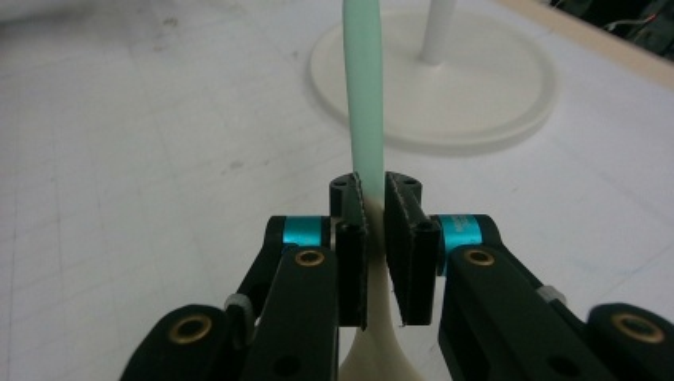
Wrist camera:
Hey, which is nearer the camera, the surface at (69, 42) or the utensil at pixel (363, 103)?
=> utensil at pixel (363, 103)
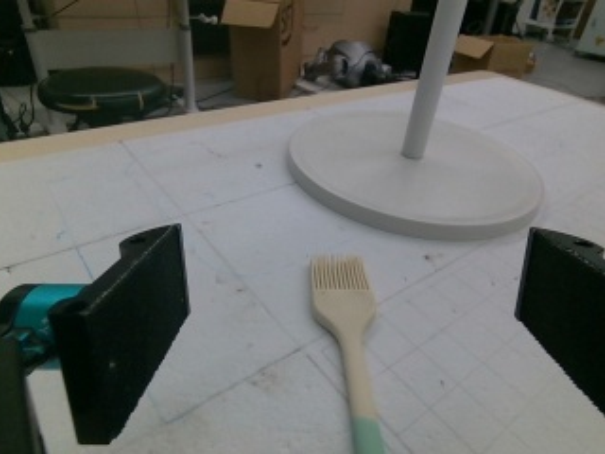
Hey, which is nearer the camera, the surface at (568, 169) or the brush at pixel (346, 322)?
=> brush at pixel (346, 322)
